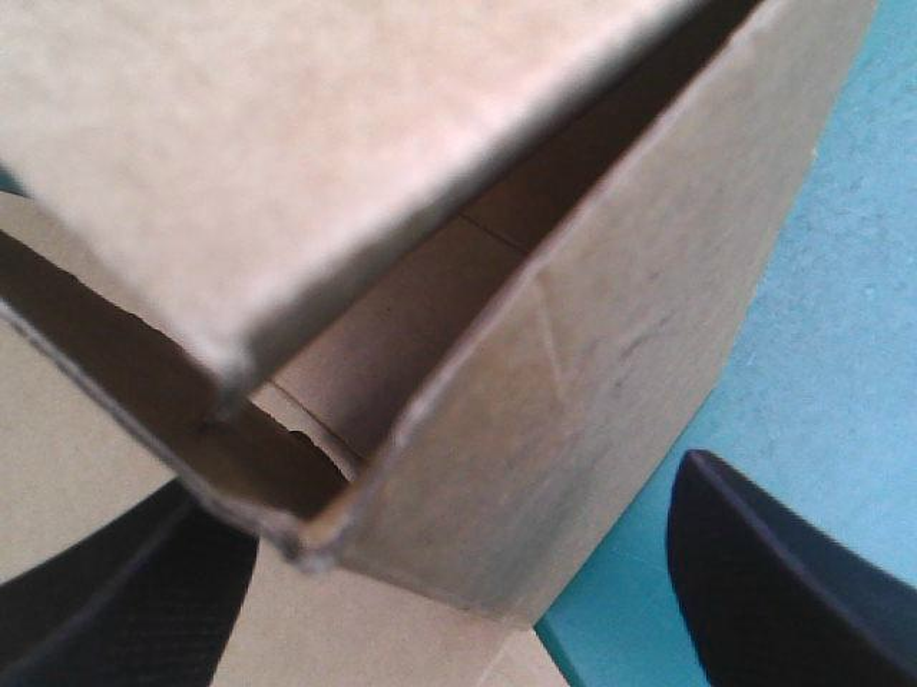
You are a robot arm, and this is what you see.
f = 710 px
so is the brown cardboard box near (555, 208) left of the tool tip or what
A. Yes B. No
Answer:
B
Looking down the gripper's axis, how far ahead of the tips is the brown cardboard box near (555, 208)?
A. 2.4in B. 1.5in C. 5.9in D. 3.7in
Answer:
C
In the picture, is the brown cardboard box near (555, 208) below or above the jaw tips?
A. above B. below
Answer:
A
